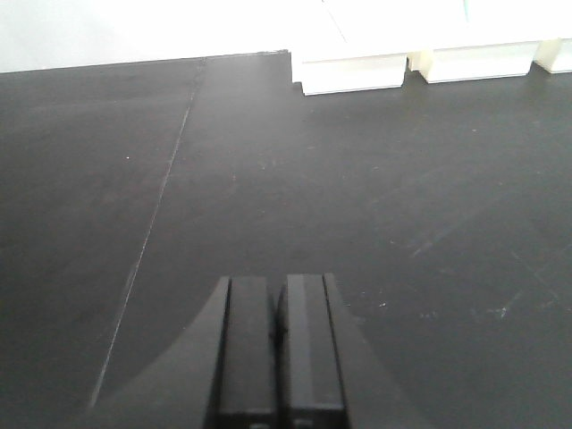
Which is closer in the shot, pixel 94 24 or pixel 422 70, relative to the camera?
pixel 422 70

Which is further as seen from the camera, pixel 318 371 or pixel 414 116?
pixel 414 116

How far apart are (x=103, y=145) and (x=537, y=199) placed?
0.445 metres

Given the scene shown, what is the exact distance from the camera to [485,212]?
35.7 cm

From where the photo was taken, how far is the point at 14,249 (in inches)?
14.49

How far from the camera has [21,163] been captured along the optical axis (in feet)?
1.618

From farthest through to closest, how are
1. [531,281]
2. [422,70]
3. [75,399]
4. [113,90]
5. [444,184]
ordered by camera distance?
[113,90]
[422,70]
[444,184]
[531,281]
[75,399]

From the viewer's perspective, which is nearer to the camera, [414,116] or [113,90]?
[414,116]

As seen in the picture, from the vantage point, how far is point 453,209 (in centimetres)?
36.3

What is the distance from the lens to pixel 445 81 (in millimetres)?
574

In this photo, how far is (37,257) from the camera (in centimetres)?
35.7

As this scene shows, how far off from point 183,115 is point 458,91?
0.344 meters

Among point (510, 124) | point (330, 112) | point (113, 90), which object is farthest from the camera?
point (113, 90)

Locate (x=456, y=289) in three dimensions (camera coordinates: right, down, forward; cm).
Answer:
(12.0, 6.3, 29.5)

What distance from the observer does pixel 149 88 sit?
65.2 cm

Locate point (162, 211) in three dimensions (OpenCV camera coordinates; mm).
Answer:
(-102, 16, 397)

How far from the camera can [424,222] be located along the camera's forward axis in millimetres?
354

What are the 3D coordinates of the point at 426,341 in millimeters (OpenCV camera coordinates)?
(90, 88, 265)

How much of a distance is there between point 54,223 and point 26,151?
0.172 meters

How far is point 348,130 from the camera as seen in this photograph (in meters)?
0.492

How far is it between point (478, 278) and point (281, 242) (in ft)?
0.466

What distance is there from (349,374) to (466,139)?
42.6cm

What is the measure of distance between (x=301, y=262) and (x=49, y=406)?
0.591ft
